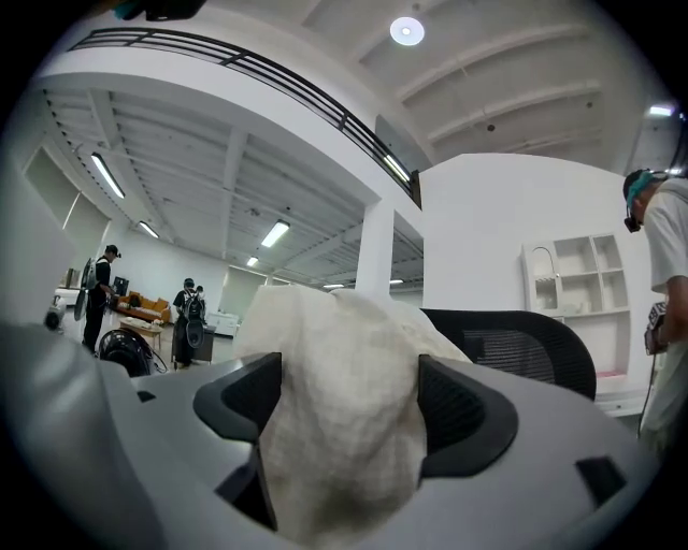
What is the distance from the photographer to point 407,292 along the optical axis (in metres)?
4.547

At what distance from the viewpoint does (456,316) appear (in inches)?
7.34

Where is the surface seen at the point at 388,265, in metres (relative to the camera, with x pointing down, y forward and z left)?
(-0.088, 1.458, -0.407)

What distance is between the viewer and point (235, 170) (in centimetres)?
142.3

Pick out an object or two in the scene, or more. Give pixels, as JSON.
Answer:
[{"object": "garment", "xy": [339, 377]}, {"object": "person", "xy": [667, 280]}]

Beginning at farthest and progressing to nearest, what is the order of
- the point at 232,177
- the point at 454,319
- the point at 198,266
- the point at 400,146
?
the point at 198,266
the point at 400,146
the point at 232,177
the point at 454,319

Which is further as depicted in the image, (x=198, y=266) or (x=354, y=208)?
(x=198, y=266)

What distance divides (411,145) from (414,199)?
1.901 meters

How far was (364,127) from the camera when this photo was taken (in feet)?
5.866

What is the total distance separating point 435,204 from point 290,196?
2039 millimetres

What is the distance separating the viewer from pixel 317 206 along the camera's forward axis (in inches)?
84.71

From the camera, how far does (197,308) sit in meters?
2.292

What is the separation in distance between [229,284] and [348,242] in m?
4.197

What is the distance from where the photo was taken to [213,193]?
1.898 metres

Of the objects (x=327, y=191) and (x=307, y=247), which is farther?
(x=307, y=247)

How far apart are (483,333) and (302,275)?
5.572m

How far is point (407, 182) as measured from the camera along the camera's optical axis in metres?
2.463

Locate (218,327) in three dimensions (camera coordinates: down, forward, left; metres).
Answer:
(1.646, 4.257, 3.995)
